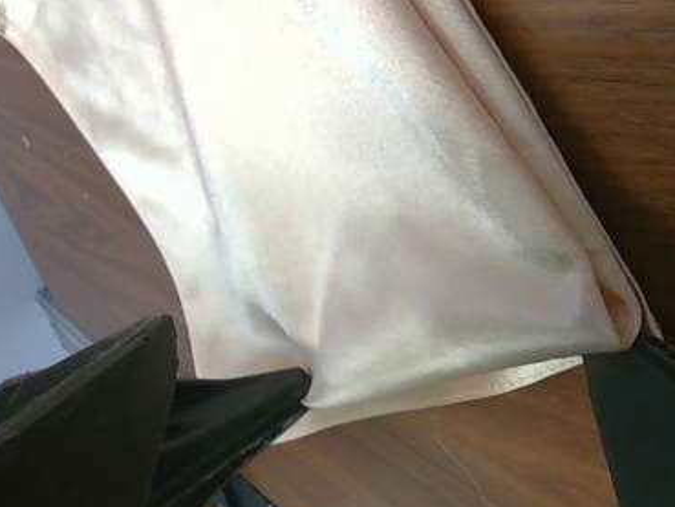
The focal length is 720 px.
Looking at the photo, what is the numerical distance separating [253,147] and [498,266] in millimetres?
93

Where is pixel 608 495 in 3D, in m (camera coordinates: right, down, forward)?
(0.068, 0.061, 0.176)

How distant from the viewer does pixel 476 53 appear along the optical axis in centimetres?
13.6

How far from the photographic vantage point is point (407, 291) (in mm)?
185

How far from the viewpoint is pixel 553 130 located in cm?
13.4

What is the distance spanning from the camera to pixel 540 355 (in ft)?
0.507

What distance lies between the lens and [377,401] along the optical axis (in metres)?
0.222

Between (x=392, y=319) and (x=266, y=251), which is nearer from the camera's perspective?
(x=392, y=319)

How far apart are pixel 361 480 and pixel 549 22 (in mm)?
234

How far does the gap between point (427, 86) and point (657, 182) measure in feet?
0.162

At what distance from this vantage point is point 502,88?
0.442 feet

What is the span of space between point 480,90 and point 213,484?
0.146 m

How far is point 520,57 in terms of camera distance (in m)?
0.132

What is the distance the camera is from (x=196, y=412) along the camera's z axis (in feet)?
0.779

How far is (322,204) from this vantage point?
19.9 centimetres

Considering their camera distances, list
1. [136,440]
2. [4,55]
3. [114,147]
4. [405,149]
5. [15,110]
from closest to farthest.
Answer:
[136,440], [405,149], [114,147], [4,55], [15,110]

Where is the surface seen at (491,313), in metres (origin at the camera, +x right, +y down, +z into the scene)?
(0.035, 0.014, 0.161)

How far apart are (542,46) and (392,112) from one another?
0.137 feet

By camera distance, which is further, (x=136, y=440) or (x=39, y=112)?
(x=39, y=112)

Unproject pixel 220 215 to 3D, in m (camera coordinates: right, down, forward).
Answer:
(-0.040, -0.013, 0.253)

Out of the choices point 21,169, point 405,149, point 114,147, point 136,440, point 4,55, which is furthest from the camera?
point 21,169

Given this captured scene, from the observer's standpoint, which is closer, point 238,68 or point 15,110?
point 238,68
